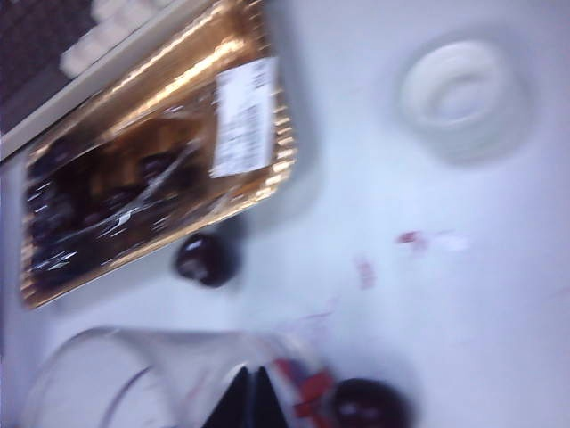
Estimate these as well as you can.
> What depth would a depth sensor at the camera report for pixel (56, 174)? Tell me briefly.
It's 289 millimeters away.
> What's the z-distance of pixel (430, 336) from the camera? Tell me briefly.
Its depth is about 155 millimeters.
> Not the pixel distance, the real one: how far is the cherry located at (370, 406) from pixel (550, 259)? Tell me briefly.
I'd say 80 millimeters.
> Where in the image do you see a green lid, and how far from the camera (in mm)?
This image doesn't seem to have a green lid in it.
